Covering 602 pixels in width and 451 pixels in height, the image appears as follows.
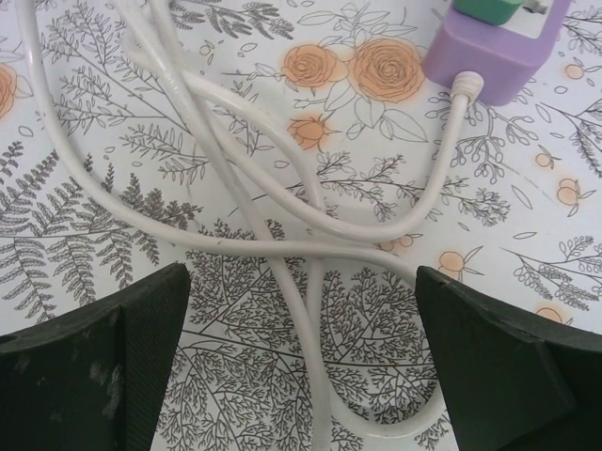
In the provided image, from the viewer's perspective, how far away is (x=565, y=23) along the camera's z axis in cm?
19.8

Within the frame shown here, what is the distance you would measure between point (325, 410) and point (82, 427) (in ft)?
0.32

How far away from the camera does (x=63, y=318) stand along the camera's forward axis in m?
0.09

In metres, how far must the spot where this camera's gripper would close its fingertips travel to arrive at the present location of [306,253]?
0.02

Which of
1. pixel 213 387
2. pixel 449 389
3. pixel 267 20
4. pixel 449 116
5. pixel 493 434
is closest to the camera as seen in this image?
pixel 493 434

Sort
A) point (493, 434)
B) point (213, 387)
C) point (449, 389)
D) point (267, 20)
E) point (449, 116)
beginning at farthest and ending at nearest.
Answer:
point (267, 20)
point (449, 116)
point (213, 387)
point (449, 389)
point (493, 434)

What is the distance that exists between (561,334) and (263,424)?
120mm

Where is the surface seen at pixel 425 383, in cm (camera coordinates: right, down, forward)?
(5.5, 6.7, 15.6)

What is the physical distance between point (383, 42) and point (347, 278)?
0.13m

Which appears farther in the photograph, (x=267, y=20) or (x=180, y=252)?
(x=267, y=20)

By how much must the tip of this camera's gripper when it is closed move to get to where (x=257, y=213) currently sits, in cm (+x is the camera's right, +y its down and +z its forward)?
(-2.0, -2.5, 2.5)

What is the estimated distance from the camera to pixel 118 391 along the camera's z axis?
0.308 feet

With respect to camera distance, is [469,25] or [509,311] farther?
[469,25]

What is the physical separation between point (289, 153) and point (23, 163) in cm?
13.6

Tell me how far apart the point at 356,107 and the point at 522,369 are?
14.6cm

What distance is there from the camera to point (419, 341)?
16.0 centimetres

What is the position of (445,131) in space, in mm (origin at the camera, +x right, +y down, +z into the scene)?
(72, -47, 179)

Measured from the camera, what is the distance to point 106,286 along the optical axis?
170 millimetres

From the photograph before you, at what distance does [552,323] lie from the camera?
0.08 meters

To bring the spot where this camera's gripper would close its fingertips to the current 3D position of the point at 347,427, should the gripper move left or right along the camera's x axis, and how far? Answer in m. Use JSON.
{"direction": "right", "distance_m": 0.019}

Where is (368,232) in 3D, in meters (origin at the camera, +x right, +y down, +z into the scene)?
(0.031, 0.003, 0.163)

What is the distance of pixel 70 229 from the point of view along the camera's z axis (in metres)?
0.18

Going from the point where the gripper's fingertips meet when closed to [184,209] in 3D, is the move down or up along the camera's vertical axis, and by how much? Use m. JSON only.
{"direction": "up", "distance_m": 0.027}

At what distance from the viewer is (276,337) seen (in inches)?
6.40

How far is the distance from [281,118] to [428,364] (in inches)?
5.31

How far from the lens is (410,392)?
156 mm

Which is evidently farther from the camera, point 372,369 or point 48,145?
point 48,145
